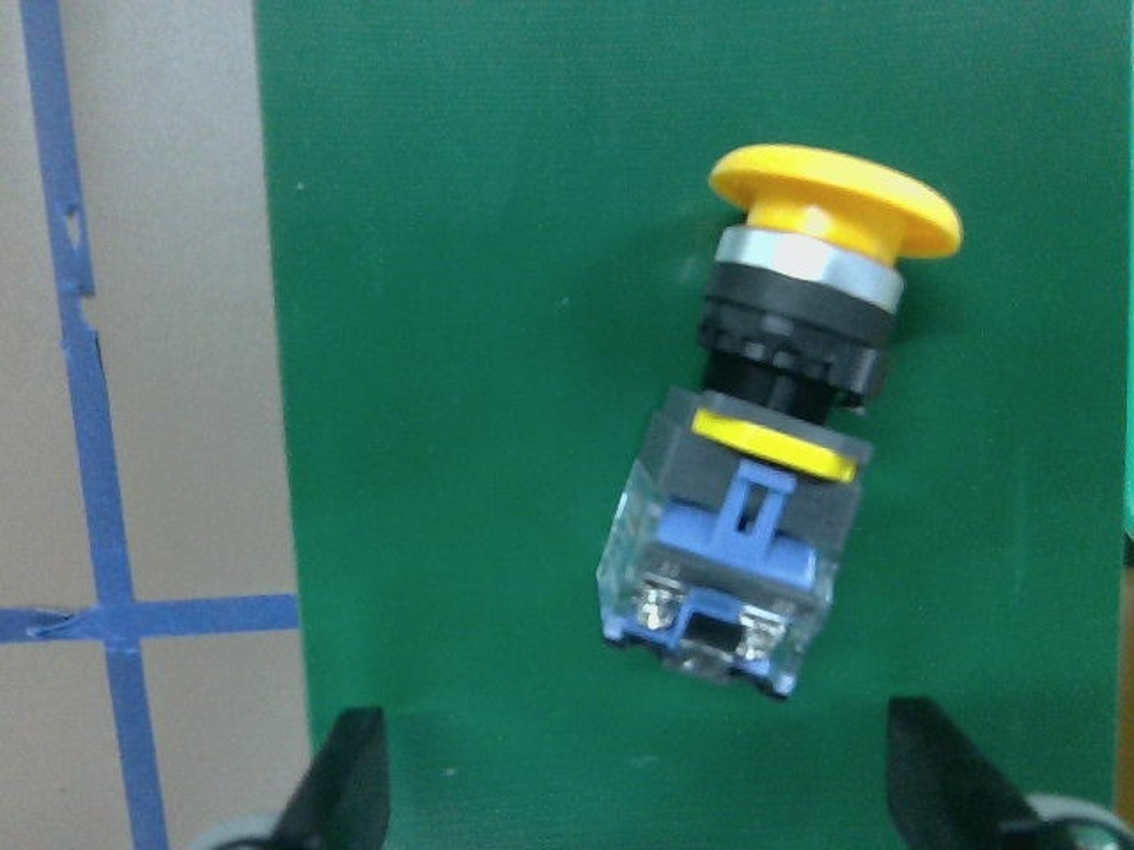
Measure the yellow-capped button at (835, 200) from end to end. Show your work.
True size ≈ 3.8 cm
Edge pixels: (716, 166), (961, 236)
Size in pixels = √((961 - 716)² + (236 - 166)²) = 255 px
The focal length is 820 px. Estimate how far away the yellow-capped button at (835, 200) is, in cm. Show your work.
Depth = focal length · true size / size in pixels = 820 · 3.8 / 255 = 12.2 cm
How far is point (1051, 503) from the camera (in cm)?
14.6
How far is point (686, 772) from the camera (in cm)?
15.2
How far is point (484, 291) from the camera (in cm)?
14.3
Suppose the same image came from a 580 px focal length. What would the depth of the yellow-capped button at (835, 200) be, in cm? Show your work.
Depth = focal length · true size / size in pixels = 580 · 3.8 / 255 = 8.6 cm
